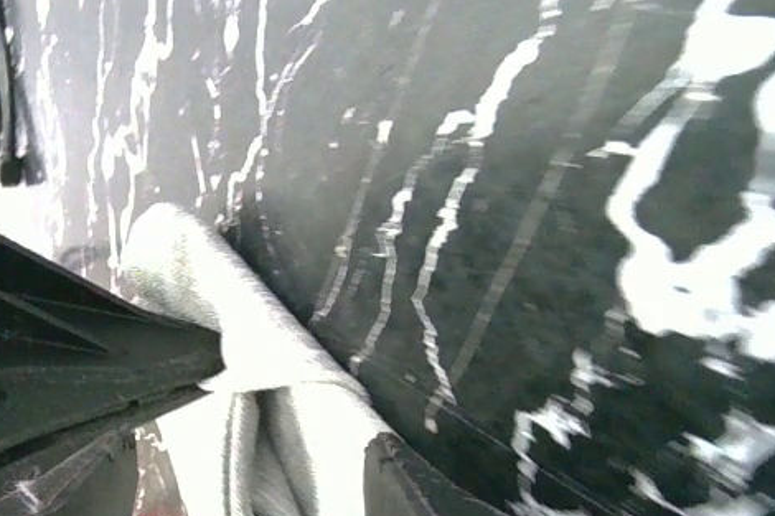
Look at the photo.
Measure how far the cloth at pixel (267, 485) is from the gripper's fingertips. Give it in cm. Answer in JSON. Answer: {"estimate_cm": 4.0}
